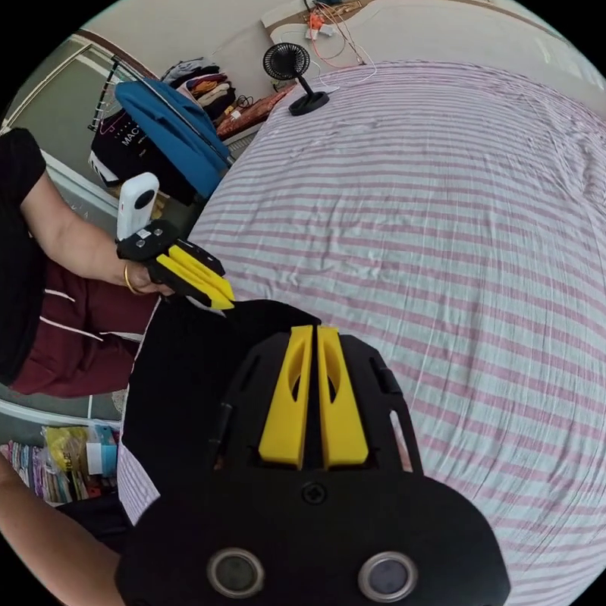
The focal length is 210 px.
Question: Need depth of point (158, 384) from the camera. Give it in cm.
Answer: 53 centimetres.

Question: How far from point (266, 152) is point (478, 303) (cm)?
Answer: 91 centimetres.

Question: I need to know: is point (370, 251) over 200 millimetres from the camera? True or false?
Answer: True.

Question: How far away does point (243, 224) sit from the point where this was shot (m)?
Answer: 0.62 metres.

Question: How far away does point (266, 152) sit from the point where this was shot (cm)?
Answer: 77 centimetres.

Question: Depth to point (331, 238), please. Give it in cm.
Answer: 44 centimetres.

